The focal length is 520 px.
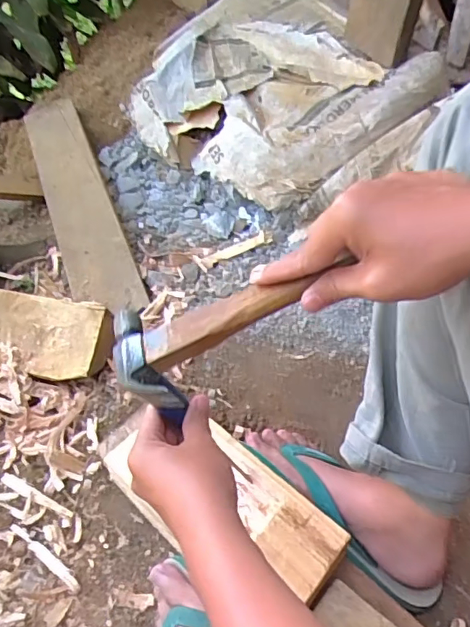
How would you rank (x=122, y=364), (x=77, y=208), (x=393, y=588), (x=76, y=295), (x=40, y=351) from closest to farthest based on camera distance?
(x=122, y=364) < (x=393, y=588) < (x=40, y=351) < (x=76, y=295) < (x=77, y=208)

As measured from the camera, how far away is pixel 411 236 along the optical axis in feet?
0.979

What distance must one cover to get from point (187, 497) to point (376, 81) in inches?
31.72

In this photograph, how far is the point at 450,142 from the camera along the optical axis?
379 mm

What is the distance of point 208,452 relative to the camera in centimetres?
40.1

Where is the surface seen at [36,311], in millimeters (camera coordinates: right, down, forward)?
(-306, -3, 801)

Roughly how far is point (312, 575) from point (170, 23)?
5.527 feet

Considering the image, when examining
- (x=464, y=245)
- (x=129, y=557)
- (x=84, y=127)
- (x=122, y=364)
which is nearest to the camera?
(x=464, y=245)

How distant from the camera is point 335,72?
96.2 centimetres

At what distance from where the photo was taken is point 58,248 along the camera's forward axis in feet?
3.242

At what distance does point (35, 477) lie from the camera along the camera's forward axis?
0.693m

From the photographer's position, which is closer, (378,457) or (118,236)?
(378,457)

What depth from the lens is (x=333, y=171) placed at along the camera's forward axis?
87.7 cm

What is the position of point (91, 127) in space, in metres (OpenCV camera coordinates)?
(-0.328, -0.427, 1.186)

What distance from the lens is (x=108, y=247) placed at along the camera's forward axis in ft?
3.027

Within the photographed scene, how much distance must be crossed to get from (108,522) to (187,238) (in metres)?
0.543

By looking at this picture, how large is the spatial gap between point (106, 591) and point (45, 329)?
370 mm

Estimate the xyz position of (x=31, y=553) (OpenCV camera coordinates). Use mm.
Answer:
(-246, 290, 633)

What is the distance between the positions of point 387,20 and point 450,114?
0.611 metres

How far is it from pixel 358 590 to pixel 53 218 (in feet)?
2.712

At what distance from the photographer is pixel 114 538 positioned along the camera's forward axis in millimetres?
642

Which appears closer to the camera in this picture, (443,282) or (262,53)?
(443,282)
